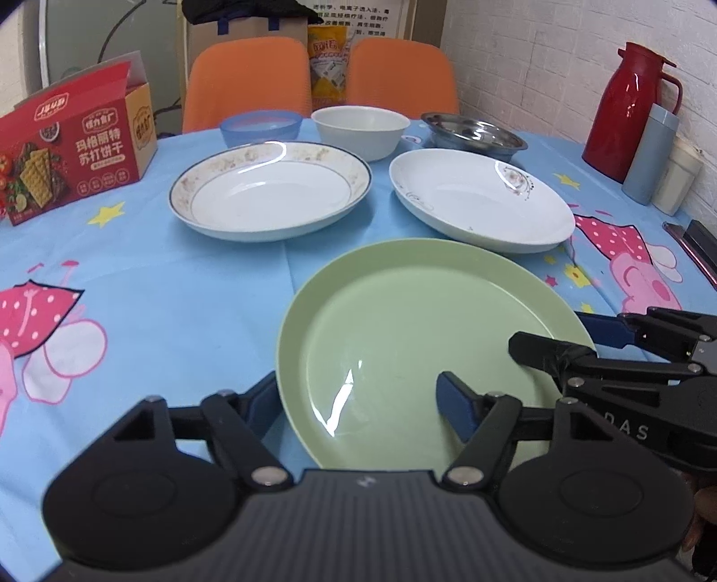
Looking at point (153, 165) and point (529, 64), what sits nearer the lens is point (153, 165).
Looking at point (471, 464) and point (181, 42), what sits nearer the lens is point (471, 464).
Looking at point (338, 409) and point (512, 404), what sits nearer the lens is point (512, 404).
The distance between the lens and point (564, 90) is 64 centimeters.
